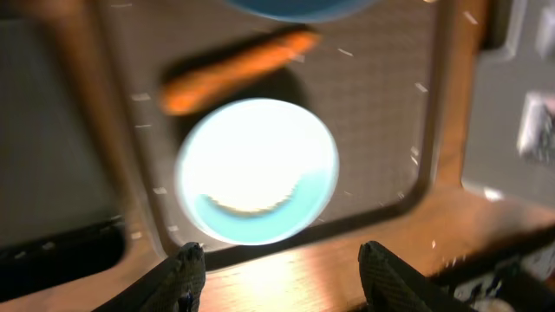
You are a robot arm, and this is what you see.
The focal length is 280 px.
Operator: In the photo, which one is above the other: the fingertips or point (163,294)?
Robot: the fingertips
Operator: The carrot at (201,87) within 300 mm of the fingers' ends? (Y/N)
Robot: Y
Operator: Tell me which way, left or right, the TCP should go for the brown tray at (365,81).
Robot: right
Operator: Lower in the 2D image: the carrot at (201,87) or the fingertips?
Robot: the fingertips
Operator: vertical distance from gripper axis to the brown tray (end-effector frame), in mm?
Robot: up 19 mm
